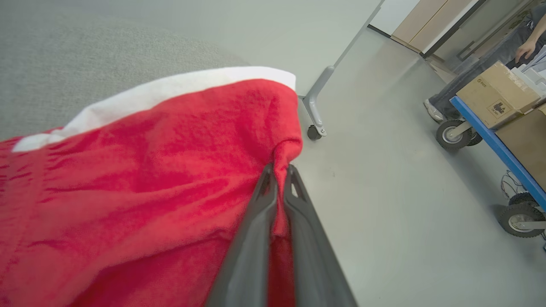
> How far into the scene is the spot at pixel [356, 134], counting from the camera? Give it in millimeters. A rough figure will do.
1022 mm
> If I drew a straight line from the caster located at [313, 132] to the cardboard box located at [497, 94], how long would it be? Give it in millimeters. A rough figure will do.
1046 mm
> i need the depth for the cardboard box located at [497, 94]
Give it in millimeters. A rough figure will do.
1052 mm
